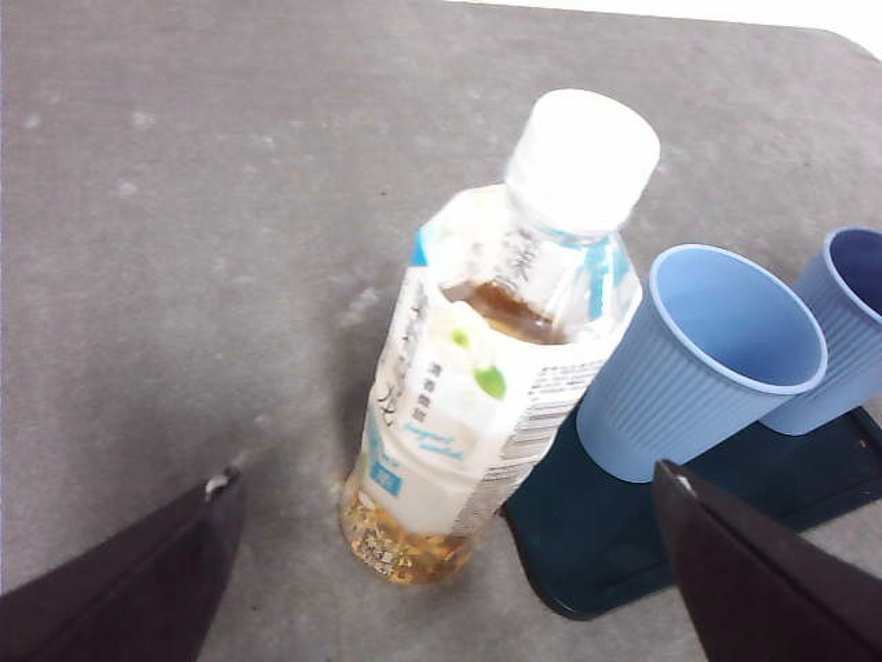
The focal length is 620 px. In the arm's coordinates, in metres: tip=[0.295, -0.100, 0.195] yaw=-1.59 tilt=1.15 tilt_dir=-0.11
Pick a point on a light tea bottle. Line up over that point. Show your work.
Light tea bottle: pixel (483, 402)
Going straight down, the gripper lands: below the picture
Error right in the picture ≈ 0.012 m
Error up in the picture ≈ 0.039 m
Picture right, in the arm's axes = (cos(yaw), sin(yaw)) = (cos(-1.59), sin(-1.59)) = (-0.019, -1.000)
Picture up, in the arm's axes = (-sin(yaw), cos(yaw)) = (1.000, -0.019)
Move = error right × picture right + error up × picture up = 0.012 × (-0.019, -1.000) + 0.039 × (1.000, -0.019) = (0.039, -0.013) m
New position = tip + move = (0.295, -0.100) + (0.039, -0.013) = (0.334, -0.113) m
Distance to move = √(0.039² + (-0.013)²) = 0.041 m
Already lined up (within 0.02 m)? 0.041 ≥ 0.02, so no
